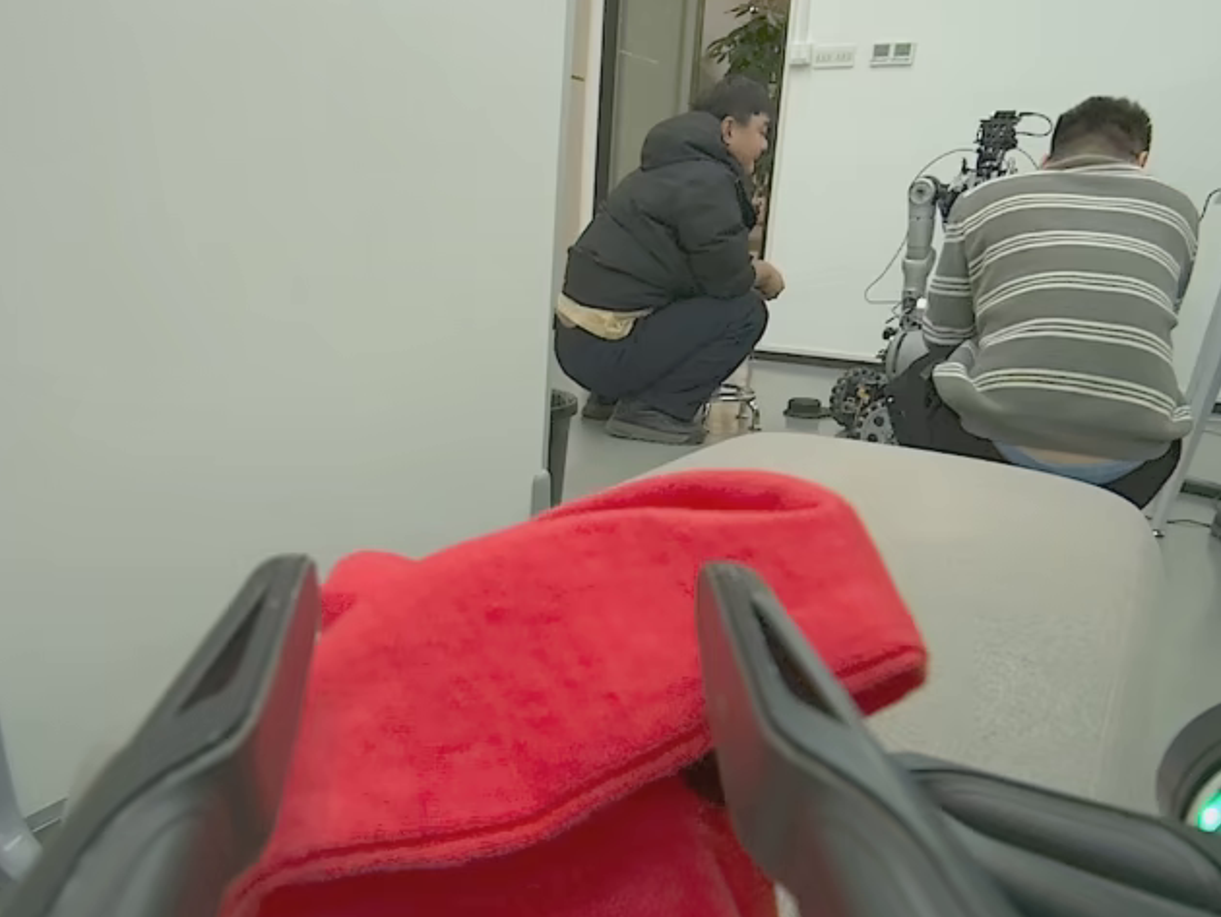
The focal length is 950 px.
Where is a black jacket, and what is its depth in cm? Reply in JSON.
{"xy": [661, 251], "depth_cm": 234.5}
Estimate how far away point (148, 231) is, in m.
0.864
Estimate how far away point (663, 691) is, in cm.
10.4
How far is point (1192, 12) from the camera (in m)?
3.162
